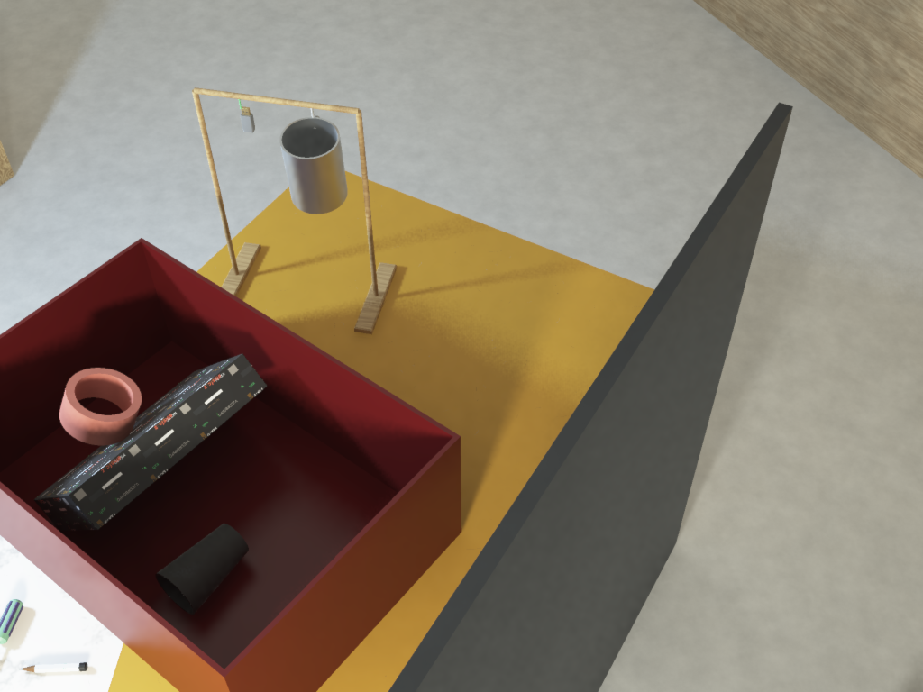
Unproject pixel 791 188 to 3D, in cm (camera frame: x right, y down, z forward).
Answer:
(95.7, -45.6, 307.8)

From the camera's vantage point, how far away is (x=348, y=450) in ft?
5.071

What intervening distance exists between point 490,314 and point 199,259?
1373 millimetres

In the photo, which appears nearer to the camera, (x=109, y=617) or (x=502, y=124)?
(x=109, y=617)

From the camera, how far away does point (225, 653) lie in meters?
1.361

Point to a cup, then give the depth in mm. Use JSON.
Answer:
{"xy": [202, 568], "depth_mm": 1372}

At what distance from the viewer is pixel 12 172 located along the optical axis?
312.7 centimetres

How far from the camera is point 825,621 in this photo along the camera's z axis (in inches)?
85.07

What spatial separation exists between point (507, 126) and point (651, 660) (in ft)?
5.824

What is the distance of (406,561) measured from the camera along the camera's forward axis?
136.8 centimetres

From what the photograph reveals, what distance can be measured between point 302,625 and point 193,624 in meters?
0.253

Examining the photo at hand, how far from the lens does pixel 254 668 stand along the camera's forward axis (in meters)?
1.158

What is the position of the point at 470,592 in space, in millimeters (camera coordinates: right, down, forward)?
(9, 223, 960)

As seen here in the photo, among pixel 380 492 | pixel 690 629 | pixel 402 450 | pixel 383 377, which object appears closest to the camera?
pixel 402 450

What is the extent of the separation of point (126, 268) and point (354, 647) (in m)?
0.648

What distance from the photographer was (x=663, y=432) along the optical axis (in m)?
1.547

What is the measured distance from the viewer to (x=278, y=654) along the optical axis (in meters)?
1.190

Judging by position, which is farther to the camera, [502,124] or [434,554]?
[502,124]
